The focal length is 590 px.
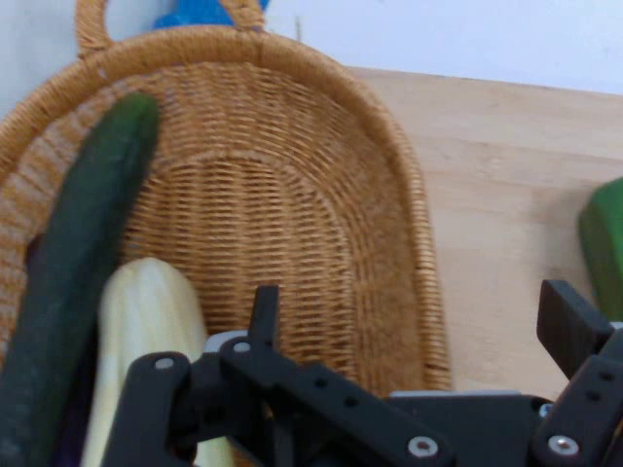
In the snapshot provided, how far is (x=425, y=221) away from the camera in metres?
0.282

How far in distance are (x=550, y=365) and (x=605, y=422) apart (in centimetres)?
23.4

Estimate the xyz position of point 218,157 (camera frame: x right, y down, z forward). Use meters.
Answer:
(-0.061, -0.049, 0.385)

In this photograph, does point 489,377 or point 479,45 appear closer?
point 489,377

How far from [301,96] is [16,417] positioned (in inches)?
9.01

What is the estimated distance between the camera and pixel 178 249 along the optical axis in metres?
0.367

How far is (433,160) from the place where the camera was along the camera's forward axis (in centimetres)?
36.5

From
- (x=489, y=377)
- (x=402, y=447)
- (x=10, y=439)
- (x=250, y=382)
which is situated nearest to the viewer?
(x=402, y=447)

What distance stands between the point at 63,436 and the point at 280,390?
0.214 metres

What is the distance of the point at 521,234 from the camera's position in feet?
1.117

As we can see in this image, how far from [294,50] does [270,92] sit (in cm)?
3.5

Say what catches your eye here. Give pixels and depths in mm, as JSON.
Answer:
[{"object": "cucumber", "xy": [78, 252], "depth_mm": 309}]

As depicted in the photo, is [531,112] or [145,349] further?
[531,112]

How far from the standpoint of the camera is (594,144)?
35.2 centimetres

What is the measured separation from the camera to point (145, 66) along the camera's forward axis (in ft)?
1.168

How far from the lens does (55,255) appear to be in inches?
12.08

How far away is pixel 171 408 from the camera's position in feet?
0.375

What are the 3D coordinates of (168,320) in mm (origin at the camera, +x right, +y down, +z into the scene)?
(-75, 46, 311)
